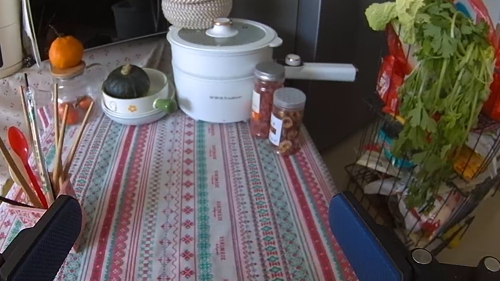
Q: Find the true width of the dark squash. Answer in cm.
A: 10.6 centimeters
Q: Estimate the distance between the camera and the white electric pot. Answer in cm.
A: 57.1 centimeters
Q: Straight-line distance, the red spoon seen at (19,142) to the white electric pot seen at (221,77)? Answer in cm.
A: 38.3 centimeters
